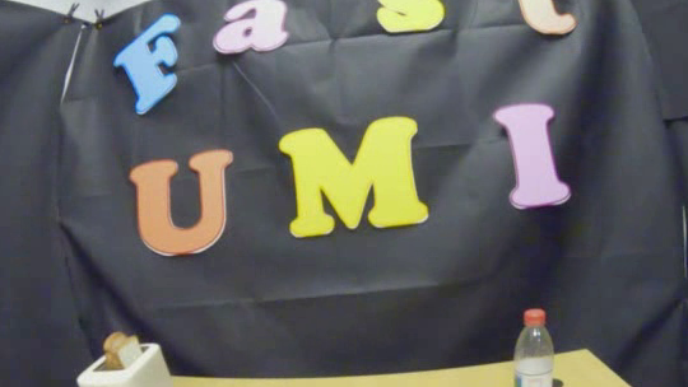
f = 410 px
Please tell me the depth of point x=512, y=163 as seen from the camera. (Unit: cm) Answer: roughly 100.1 cm
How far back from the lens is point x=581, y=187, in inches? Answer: roughly 37.8 in
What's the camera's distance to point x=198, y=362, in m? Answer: roughly 1.014 m
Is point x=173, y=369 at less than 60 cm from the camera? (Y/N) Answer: N
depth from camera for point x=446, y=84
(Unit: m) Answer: roughly 1.070 m
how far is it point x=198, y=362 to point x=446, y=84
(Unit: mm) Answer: roughly 1117 mm
